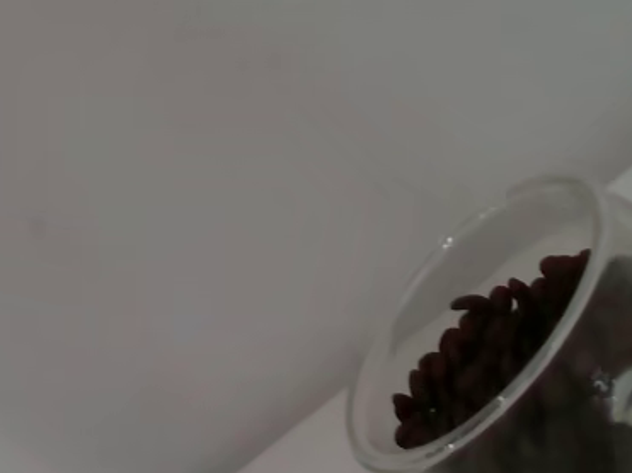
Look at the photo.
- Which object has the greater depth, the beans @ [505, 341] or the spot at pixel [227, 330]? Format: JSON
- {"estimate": "spot at pixel [227, 330]"}
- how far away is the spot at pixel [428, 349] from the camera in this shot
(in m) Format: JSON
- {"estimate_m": 0.273}
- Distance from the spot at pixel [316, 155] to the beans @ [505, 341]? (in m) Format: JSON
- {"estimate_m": 0.181}
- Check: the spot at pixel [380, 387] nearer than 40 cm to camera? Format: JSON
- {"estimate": true}
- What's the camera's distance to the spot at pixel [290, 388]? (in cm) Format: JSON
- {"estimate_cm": 48.9}
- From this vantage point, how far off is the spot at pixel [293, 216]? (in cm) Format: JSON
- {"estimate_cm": 43.7}
